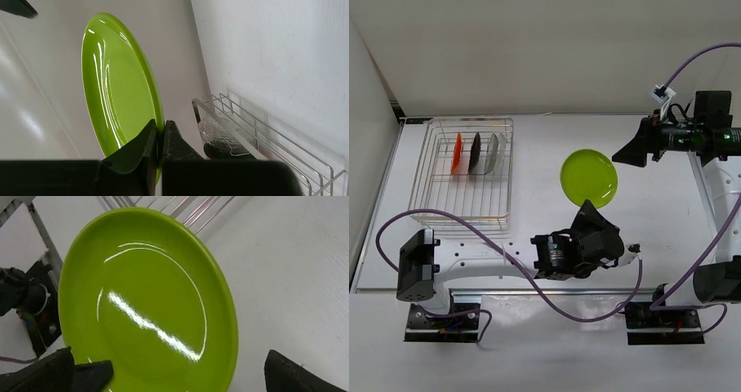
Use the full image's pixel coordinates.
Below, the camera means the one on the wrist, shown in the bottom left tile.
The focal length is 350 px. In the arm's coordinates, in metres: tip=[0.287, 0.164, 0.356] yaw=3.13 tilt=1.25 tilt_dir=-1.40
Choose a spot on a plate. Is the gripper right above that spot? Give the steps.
Plate: at (148, 313)
Spot straight below the gripper: (225, 378)
Error right in the image ≈ -0.058 m
Error up in the image ≈ 0.049 m
Image right, in the arm's axes = (cos(yaw), sin(yaw)) = (cos(3.13), sin(3.13)) = (-1.000, 0.012)
Image up, in the arm's axes = (-sin(yaw), cos(yaw)) = (-0.012, -1.000)
Move = error right × image right + error up × image up = -0.058 × (-1.000, 0.012) + 0.049 × (-0.012, -1.000) = (0.057, -0.050) m
New position = tip + move = (0.287, 0.164) + (0.057, -0.050) = (0.344, 0.114) m
Length of the move = √(0.057² + (-0.050)²) = 0.076 m
Lined up (within 0.02 m)? 0.076 ≥ 0.02, so no
